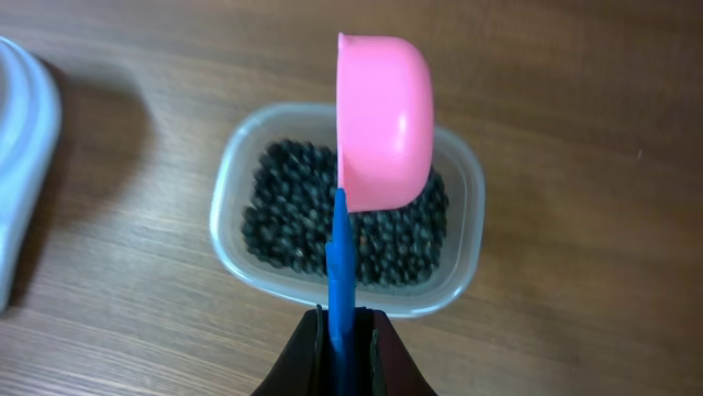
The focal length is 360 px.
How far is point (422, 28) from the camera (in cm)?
31.3
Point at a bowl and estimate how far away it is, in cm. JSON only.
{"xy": [297, 121], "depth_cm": 23.0}
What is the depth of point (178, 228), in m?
0.286
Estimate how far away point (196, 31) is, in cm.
31.8
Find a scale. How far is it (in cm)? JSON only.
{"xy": [30, 106], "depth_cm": 27.4}
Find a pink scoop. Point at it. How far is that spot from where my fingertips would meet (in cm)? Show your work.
Where the fingertips would meet: pixel (347, 328), depth ≈ 9.5 cm
Pink scoop: pixel (385, 84), depth ≈ 12.7 cm
Forward = object depth - fingertip depth = 12.7 - 9.5 = 3.2 cm
Right of the fingertips ≈ 1.3 cm
Down from the fingertips ≈ -7.5 cm
Distance = sqrt(forward^2 + right^2 + down^2) = sqrt(3.2^2 + 1.3^2 + (-7.5)^2) = 8.3 cm
